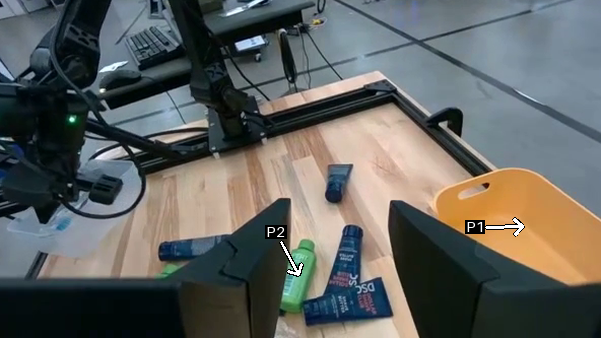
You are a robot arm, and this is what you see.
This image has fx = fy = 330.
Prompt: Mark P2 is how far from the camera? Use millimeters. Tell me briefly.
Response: I'd estimate 423mm.

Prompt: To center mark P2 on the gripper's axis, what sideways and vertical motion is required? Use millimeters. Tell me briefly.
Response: 24mm to the left and 235mm down to line up with mark P2.

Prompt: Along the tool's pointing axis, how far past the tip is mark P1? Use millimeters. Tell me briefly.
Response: Around 287mm forward.

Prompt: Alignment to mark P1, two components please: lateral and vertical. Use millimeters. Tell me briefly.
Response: Just 277mm to the right and 189mm down.

